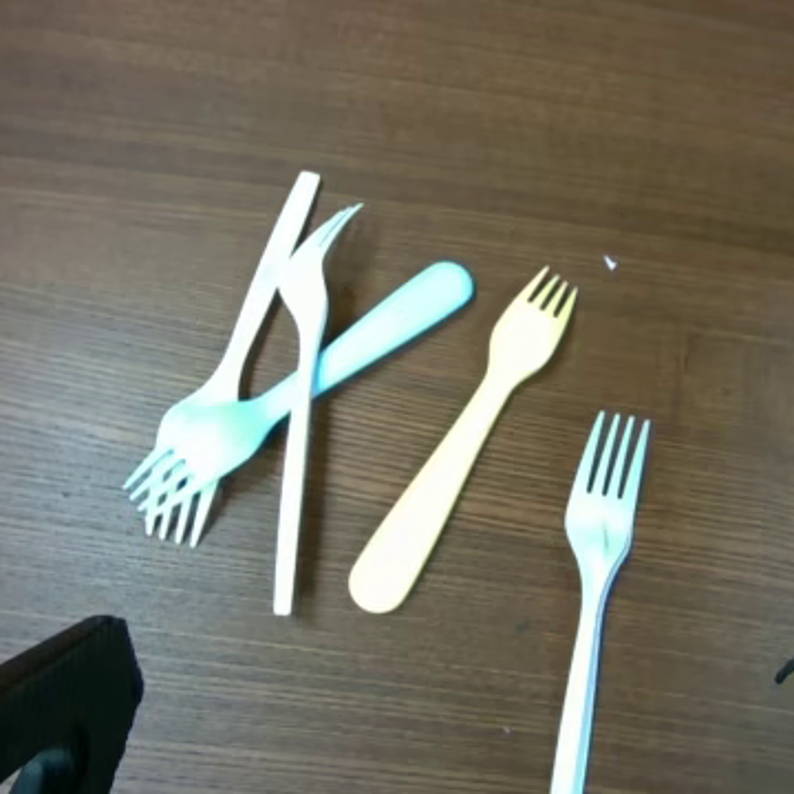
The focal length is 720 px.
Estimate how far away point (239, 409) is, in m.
0.268
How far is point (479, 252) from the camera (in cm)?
31.6
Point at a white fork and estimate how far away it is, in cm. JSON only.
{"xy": [603, 497], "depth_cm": 28.2}
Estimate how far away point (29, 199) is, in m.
0.305
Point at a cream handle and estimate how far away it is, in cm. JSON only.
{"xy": [393, 559], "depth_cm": 26.7}
